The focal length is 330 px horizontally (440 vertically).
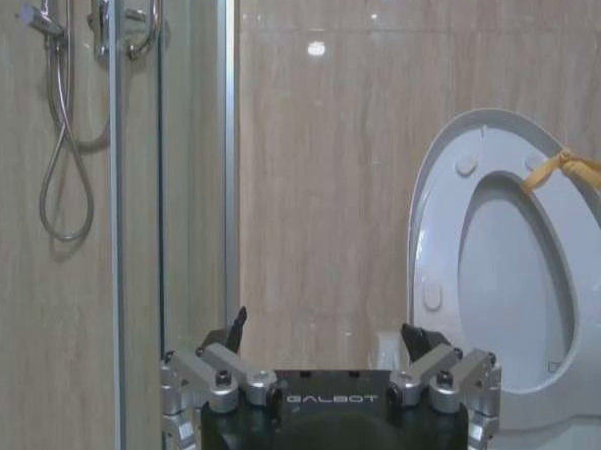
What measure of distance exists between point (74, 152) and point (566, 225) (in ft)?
3.825

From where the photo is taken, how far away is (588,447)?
537 millimetres

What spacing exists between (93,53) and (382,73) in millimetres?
798

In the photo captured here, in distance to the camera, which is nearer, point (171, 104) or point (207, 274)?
point (171, 104)

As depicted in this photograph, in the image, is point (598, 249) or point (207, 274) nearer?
point (598, 249)

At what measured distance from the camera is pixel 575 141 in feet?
2.830

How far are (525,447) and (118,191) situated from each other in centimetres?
72.4

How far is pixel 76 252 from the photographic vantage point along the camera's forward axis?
36.65 inches

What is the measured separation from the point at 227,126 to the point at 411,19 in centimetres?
54.1

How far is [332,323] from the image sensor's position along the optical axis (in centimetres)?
89.2

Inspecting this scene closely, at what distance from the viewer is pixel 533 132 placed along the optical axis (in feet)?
2.118

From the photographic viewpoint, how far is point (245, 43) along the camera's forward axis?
0.907 meters

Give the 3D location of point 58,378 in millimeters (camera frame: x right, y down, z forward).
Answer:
(-676, 322, 930)

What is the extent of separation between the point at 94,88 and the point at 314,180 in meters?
0.636

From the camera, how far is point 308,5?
897 mm

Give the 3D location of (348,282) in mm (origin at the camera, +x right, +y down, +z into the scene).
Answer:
(129, 121, 895)

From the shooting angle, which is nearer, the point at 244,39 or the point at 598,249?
the point at 598,249

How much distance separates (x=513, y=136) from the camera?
25.73 inches

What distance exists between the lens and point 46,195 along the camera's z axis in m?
0.931

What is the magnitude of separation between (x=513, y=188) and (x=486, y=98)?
0.332 meters

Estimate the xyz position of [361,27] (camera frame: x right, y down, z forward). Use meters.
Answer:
(0.164, -0.399, 0.892)
